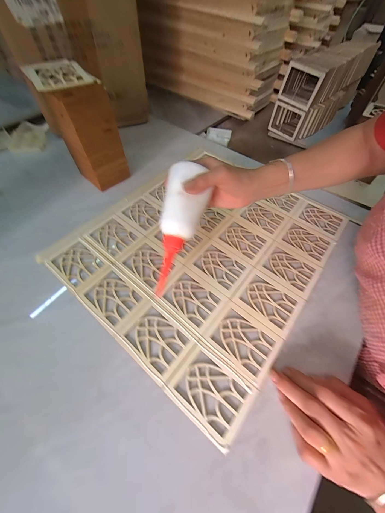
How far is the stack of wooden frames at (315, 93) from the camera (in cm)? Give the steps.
Edge pixels: (356, 39), (301, 146)
True span ≈ 33.7 cm
Span in the image = sqrt((356 - 301)^2 + (146 - 39)^2) = 120 px
Focal length ≈ 200 px
Distance from the camera = focal length * true span / span in the image = 200 * 33.7 / 120 = 56.2 cm
